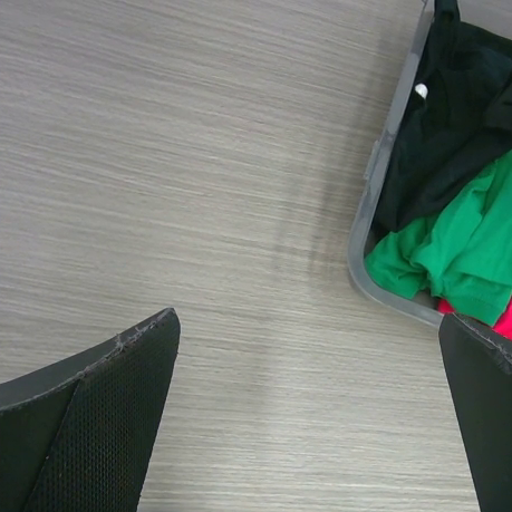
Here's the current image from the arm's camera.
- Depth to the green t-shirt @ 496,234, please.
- 38.6 cm.
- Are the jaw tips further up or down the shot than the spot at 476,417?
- Up.
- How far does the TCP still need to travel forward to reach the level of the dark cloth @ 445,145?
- 26.3 cm.
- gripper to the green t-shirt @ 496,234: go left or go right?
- Right.
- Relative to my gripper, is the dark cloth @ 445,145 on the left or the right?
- Right.
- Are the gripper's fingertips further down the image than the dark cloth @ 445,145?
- Yes.
